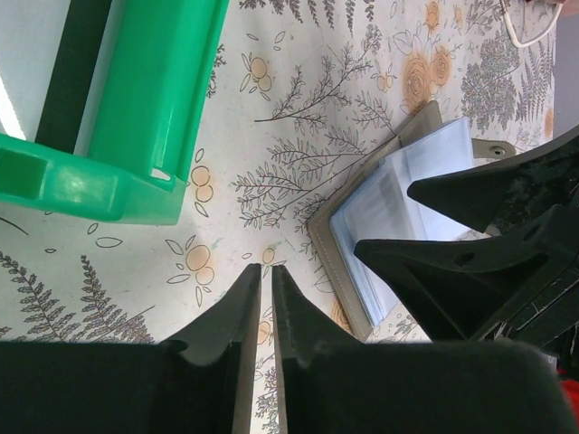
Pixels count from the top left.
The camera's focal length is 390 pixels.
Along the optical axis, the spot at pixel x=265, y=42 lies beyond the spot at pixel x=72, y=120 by 6.1 centimeters.
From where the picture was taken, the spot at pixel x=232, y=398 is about 7.3 centimeters away.
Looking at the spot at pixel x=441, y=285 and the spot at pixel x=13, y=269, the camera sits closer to the spot at pixel x=13, y=269.
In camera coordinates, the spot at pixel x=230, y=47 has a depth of 17.4 centimeters.
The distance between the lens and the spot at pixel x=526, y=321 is 15.9 centimeters.
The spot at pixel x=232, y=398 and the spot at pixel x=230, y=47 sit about 15.1 centimeters from each other.
